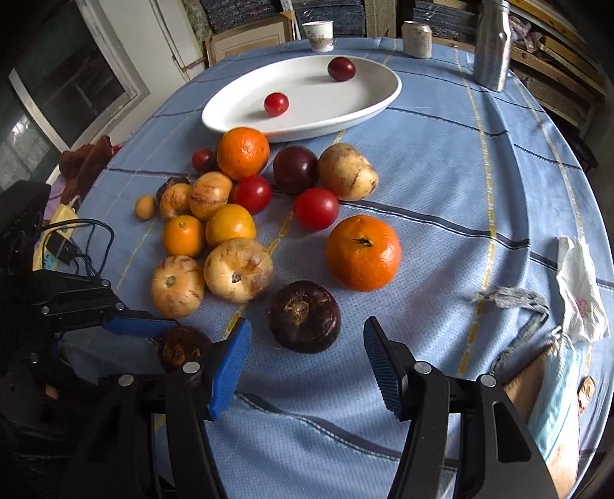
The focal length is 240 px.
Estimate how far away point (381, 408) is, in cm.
11.4
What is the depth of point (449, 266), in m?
0.14
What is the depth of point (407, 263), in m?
0.15
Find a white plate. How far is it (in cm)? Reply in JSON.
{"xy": [325, 106], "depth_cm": 24.0}
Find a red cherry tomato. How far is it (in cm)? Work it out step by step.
Location: (316, 207)
Edge pixels: (302, 224), (331, 192)
Span in the image = sqrt((331 - 302)**2 + (224 - 192)**2) = 43 px
True span ~ 3.0 cm
Distance = focal length * true span / span in the image = 240 * 3.0 / 43 = 16.7 cm
